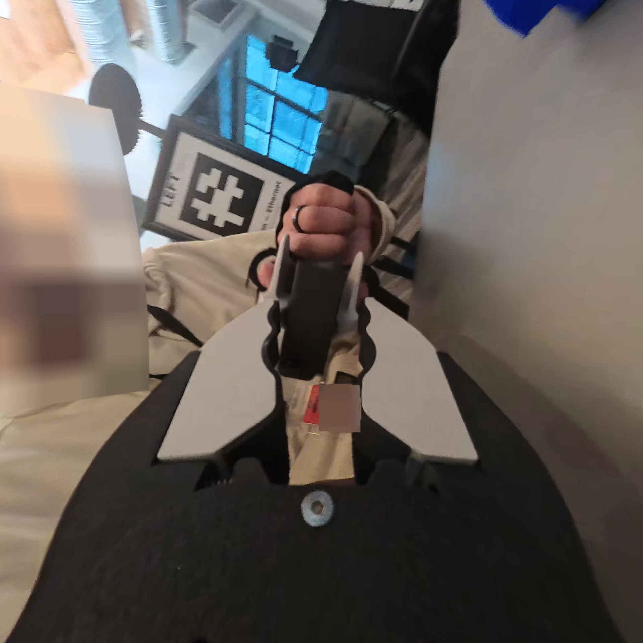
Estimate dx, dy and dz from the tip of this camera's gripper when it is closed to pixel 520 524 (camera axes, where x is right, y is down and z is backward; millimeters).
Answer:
(38, 48, 93)

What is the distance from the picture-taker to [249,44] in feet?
12.640

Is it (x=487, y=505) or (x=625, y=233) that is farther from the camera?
(x=625, y=233)

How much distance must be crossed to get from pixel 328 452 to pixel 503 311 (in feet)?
0.754

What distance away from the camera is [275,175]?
0.613m

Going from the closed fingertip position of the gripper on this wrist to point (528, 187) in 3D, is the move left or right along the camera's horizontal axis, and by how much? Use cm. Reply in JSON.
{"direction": "right", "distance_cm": 13.8}

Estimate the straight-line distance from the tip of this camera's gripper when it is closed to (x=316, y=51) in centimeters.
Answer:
133.5

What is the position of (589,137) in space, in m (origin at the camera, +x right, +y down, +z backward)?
(0.147, -0.101, -0.148)

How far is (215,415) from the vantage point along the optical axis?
0.070 meters

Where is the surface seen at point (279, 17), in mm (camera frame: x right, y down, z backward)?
(-587, -4245, -3768)

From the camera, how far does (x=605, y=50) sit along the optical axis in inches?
6.26

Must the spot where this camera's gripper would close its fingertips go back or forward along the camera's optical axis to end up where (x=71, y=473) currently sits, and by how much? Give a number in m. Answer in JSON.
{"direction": "forward", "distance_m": 0.130}

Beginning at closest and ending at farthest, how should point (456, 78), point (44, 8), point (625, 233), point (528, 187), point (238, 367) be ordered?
point (238, 367) < point (625, 233) < point (528, 187) < point (456, 78) < point (44, 8)

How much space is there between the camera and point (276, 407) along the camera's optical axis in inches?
2.85

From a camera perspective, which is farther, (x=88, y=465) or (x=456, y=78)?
(x=456, y=78)

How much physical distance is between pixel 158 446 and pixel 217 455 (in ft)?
0.048

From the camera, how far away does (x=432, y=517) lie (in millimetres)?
48

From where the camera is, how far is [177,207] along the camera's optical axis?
1.986ft

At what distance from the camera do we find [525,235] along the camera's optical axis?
16.7 centimetres

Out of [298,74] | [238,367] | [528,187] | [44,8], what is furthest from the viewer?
[44,8]

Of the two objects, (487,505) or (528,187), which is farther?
(528,187)

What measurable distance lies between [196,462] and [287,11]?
569.2cm

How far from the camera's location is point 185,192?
60.1cm

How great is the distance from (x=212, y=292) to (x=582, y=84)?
16.66 inches

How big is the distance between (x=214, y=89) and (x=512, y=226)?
4.692 m

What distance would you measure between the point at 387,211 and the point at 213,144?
50.5 centimetres

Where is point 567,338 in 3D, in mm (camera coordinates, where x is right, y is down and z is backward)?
(112, 8, -123)
